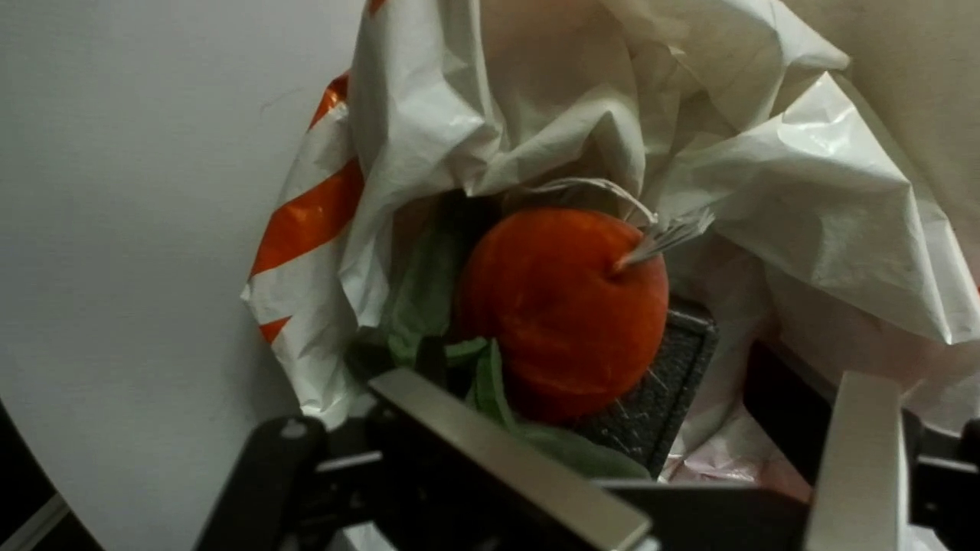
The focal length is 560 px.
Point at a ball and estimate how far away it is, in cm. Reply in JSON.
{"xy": [562, 314], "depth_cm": 18.3}
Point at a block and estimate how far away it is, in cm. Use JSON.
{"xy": [680, 376], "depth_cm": 24.3}
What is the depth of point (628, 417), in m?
0.252
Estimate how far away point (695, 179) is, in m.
0.184
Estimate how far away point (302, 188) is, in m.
0.233
